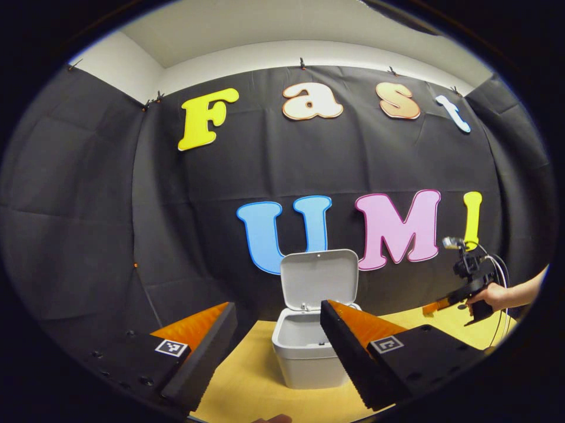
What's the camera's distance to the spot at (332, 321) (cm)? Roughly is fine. Approx. 10 cm.
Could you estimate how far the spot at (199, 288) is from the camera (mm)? Approx. 700 mm.
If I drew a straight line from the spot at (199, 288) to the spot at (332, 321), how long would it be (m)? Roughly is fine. Approx. 0.77 m.
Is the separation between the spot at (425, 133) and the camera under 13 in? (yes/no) No.
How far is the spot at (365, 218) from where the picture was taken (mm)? Approx. 612 mm.
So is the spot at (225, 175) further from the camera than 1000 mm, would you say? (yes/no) No.
